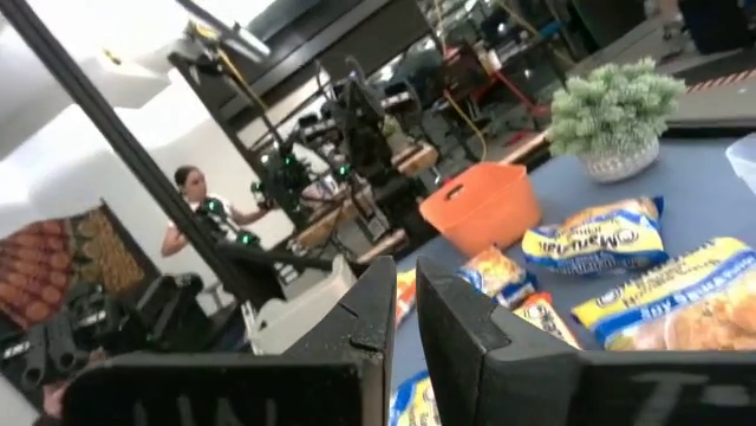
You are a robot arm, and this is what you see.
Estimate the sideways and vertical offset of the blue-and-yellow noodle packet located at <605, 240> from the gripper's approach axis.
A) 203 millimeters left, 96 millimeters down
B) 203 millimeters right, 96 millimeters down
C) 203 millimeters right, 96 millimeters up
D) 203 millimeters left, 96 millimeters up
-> B
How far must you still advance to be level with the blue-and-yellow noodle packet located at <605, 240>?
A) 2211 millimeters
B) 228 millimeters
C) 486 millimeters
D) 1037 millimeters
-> B
